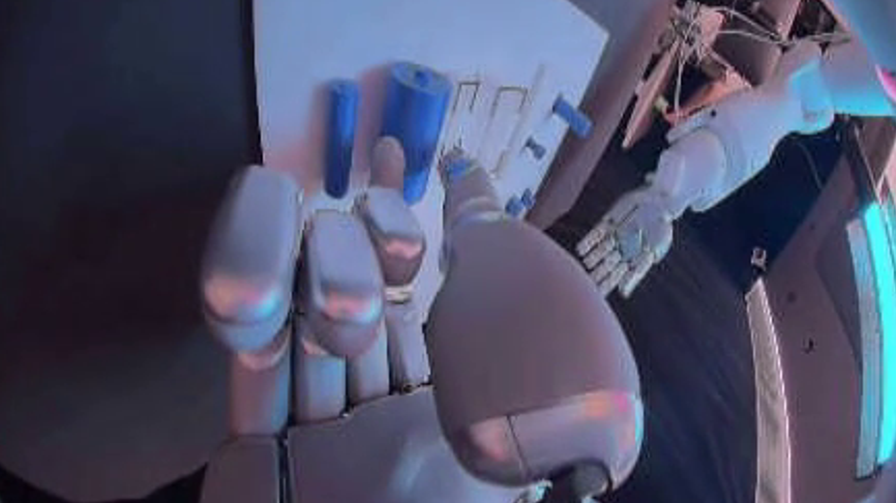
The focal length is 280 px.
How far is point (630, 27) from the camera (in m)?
0.335
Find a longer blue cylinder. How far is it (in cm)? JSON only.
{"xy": [416, 100], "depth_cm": 12.9}
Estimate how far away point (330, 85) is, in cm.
12.5
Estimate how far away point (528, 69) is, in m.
0.223
